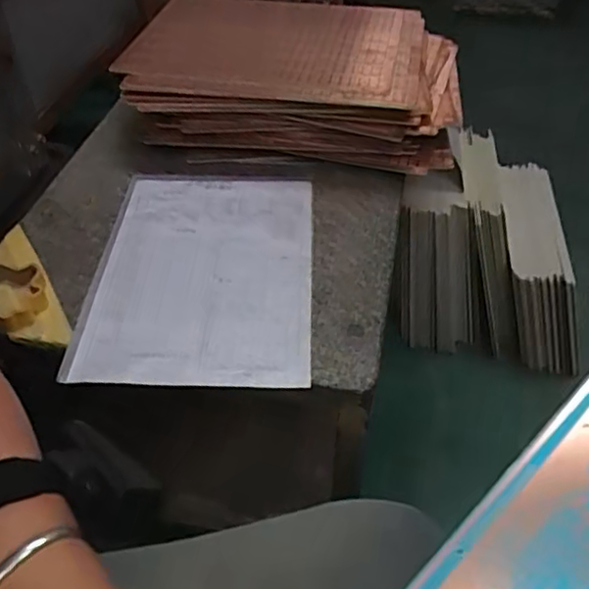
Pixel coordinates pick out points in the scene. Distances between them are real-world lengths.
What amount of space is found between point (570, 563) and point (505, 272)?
882 mm

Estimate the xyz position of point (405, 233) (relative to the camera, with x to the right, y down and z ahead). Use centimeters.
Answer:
(18.7, -10.5, 106.3)

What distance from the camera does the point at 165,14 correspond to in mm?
829

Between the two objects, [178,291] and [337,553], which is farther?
[178,291]

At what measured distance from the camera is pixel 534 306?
108.0 cm

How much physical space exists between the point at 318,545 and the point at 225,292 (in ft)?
0.801

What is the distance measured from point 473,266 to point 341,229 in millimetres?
476

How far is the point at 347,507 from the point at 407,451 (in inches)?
30.11

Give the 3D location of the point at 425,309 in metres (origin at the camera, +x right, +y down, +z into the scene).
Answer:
(0.243, 0.025, 1.170)

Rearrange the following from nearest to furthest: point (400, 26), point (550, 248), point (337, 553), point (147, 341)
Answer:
point (337, 553), point (147, 341), point (400, 26), point (550, 248)

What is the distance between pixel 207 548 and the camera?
1.642 ft

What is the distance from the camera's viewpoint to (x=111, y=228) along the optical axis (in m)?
0.683

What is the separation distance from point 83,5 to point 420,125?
0.450 m

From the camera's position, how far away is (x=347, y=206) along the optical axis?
0.722 m

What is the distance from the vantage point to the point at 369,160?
74.7cm

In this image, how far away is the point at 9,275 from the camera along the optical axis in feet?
2.018

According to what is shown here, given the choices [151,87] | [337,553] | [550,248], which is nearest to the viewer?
[337,553]

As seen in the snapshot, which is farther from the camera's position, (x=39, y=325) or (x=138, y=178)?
(x=138, y=178)

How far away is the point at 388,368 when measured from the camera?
1261 mm

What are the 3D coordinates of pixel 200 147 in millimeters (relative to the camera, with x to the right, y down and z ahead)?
(-114, -180, 751)

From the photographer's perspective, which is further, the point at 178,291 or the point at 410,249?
the point at 410,249

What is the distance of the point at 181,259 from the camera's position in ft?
2.148
